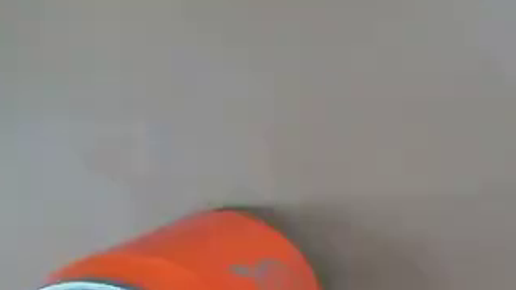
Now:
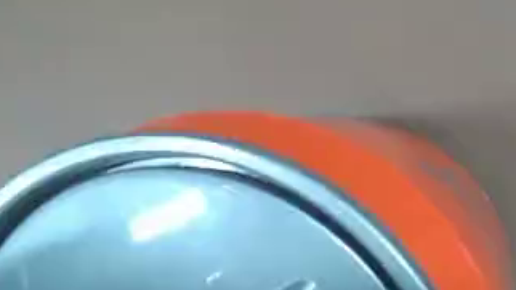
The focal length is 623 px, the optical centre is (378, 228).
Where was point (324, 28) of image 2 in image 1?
[212, 148]
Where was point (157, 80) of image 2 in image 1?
[104, 172]
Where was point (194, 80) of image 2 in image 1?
[128, 174]
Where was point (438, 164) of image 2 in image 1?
[265, 254]
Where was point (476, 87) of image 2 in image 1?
[306, 193]
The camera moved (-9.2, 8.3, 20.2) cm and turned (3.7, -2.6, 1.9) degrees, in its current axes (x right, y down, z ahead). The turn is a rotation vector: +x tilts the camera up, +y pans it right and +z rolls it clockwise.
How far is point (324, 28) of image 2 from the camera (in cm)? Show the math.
In image 1: (212, 148)
Lens distortion: small
Corrected for the turn = (212, 148) rotated by (-3.7, 2.6, -1.9) degrees = (241, 194)
Disparity in y = 194 − 28 = 166 px
Pixels from centre = 194 − 228 = -34 px
Depth = (focal length × move down − pixels from centre × move ahead) ÷ disparity = (623 × 8.3 − (-34) × 20.2) ÷ 166 = (5170.9 − (-686.8)) ÷ 166 = 5857.7 ÷ 166 = 35.3 cm
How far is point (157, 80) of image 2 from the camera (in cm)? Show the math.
In image 1: (104, 172)
Lens distortion: small
Corrected for the turn = (104, 172) rotated by (-3.7, 2.6, -1.9) degrees = (137, 221)
Disparity in y = 221 − 80 = 141 px
Pixels from centre = 221 − 228 = -7 px
Depth = (focal length × move down − pixels from centre × move ahead) ÷ disparity = (623 × 8.3 − (-7) × 20.2) ÷ 141 = (5170.9 − (-141.4)) ÷ 141 = 5312.3 ÷ 141 = 37.7 cm
